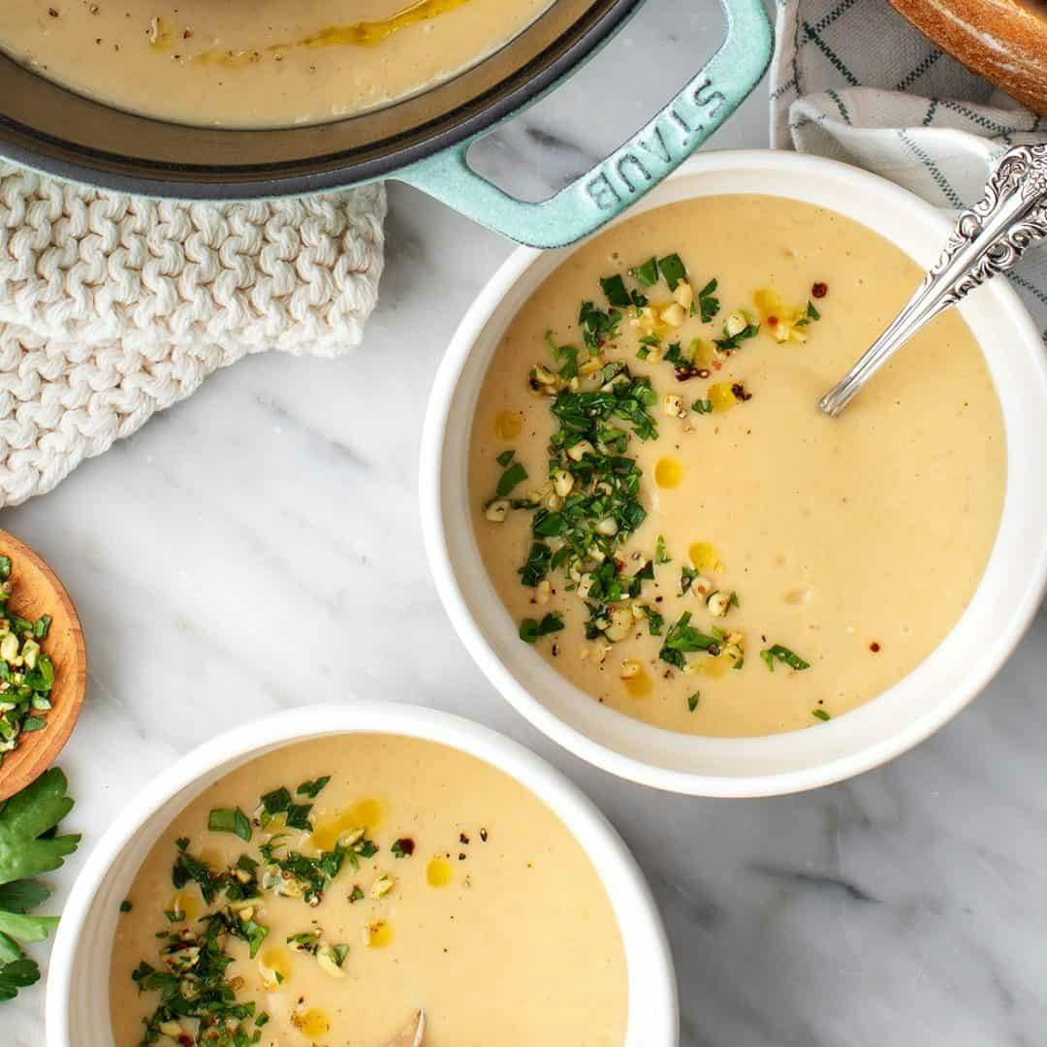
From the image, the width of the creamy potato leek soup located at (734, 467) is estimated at 13 cm.
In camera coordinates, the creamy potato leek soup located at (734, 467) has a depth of 48 cm.
